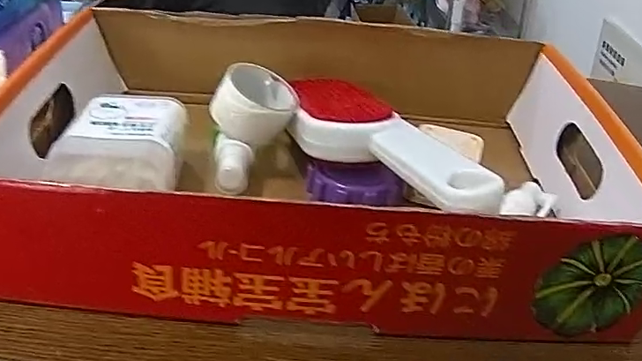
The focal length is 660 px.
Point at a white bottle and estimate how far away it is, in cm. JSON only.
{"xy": [119, 138], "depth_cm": 32.8}
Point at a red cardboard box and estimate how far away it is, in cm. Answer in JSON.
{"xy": [317, 274], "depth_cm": 26.2}
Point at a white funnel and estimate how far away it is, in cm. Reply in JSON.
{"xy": [250, 98], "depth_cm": 38.1}
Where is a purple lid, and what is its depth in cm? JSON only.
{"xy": [347, 180], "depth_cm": 35.3}
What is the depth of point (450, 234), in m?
0.246
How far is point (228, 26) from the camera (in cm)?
43.6
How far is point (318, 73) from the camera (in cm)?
45.0
